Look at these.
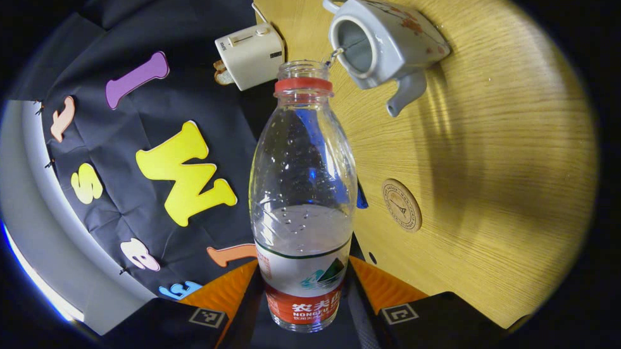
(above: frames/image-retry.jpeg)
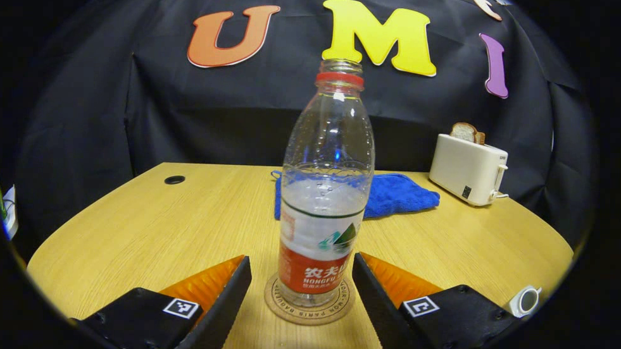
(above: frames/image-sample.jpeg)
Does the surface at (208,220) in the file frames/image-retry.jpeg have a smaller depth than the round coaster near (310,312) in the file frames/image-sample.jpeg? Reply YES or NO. NO.
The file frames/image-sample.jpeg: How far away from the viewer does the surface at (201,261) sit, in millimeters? 183 millimeters.
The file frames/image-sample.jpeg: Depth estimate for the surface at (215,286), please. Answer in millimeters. 89 millimeters.
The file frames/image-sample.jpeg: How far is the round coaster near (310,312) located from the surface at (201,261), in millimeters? 133 millimeters.
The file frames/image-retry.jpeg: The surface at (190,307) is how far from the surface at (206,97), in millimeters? 738 millimeters.
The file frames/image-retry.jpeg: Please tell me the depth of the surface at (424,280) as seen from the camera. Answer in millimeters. 292 millimeters.
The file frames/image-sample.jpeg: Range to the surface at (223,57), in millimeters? 466 millimeters.
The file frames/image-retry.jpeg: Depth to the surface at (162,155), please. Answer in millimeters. 606 millimeters.
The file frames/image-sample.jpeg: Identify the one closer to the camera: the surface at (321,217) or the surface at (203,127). The surface at (321,217).
